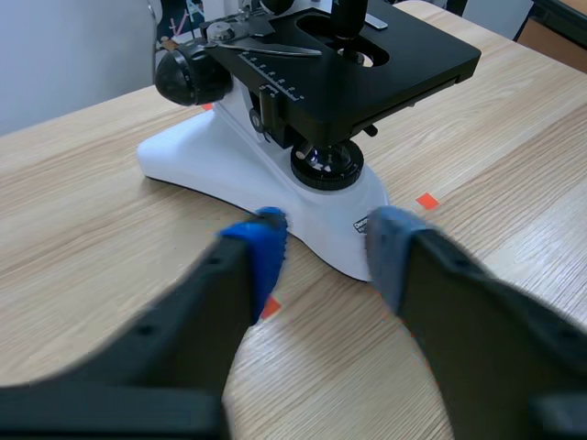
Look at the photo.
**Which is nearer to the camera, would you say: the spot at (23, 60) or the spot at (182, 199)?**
Going with the spot at (182, 199).

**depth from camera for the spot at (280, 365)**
Roughly 29.4 centimeters.

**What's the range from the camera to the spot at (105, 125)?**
Depth: 47.7 centimeters.

